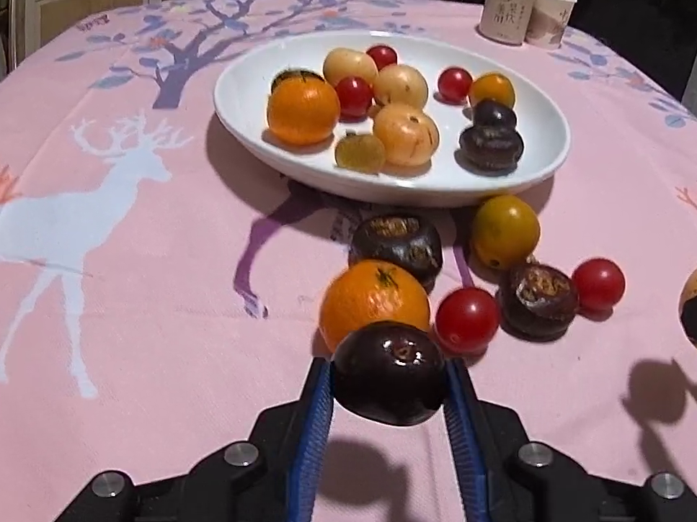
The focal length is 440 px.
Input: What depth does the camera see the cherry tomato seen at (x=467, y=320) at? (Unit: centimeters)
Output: 18.2 cm
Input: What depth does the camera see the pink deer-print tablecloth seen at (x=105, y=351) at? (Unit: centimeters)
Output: 16.6 cm
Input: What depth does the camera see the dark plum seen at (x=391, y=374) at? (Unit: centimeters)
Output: 10.9 cm
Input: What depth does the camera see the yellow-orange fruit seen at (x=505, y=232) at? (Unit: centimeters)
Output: 21.8 cm
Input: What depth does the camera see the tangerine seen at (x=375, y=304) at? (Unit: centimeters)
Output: 16.6 cm
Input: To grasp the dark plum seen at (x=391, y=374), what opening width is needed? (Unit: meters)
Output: 0.029 m
